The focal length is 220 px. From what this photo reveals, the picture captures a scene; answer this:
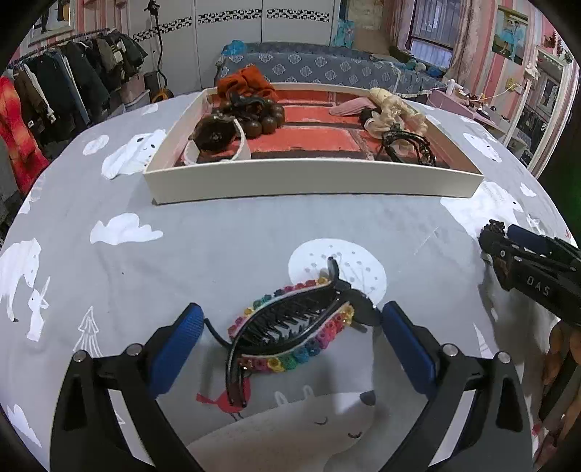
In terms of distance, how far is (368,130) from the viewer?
0.248 m

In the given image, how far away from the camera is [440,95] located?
1257 mm

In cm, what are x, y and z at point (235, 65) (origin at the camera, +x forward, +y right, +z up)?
(105.8, -34.9, 107.6)

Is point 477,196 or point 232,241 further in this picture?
point 477,196

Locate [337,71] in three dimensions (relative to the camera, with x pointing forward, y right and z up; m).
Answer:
(1.204, 0.320, 1.151)

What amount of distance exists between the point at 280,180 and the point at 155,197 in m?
0.107

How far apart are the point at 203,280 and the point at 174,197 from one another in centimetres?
8.1

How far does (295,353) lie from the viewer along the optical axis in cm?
9.3

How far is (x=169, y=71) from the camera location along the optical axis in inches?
86.73

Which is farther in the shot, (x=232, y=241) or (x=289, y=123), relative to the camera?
(x=289, y=123)

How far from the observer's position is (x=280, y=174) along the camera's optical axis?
0.528 ft

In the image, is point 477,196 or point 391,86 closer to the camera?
point 477,196

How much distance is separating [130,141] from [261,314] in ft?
1.009

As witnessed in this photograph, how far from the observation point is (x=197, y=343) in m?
0.107

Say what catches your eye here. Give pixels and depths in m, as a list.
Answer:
- bedsheet [182, 254]: 0.141 m

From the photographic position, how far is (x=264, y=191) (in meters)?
0.173

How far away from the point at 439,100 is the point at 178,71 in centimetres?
327.8

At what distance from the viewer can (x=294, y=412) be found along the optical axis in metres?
0.086
